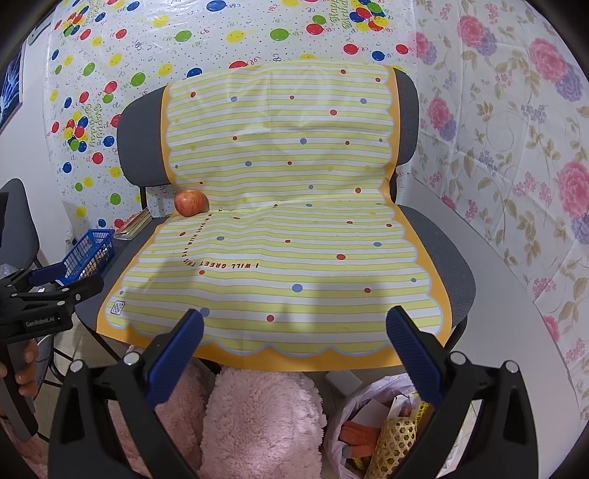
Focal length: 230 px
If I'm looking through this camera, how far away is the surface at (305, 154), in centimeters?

It's roughly 48.6 centimeters from the lens.

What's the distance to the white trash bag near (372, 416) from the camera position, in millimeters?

It's roughly 384 millimeters from the lens.

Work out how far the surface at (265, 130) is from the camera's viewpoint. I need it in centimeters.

The depth is 45.0 centimeters.

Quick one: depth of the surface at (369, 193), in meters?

The camera is 0.550 meters from the surface at (369, 193).

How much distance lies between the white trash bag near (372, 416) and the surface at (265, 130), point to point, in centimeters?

68.1 centimeters or so.

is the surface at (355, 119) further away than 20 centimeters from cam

Yes

